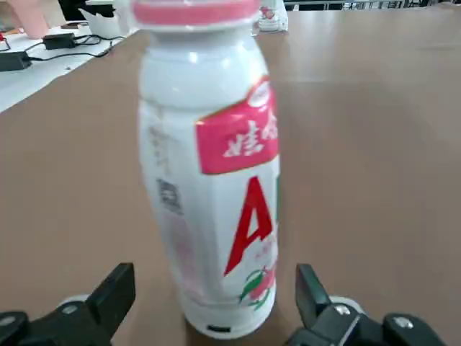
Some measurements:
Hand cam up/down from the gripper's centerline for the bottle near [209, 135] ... up
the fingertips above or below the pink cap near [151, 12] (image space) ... below
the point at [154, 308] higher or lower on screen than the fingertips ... lower
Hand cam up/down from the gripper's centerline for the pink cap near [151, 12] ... up
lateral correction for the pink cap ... left
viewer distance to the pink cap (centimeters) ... 7.5
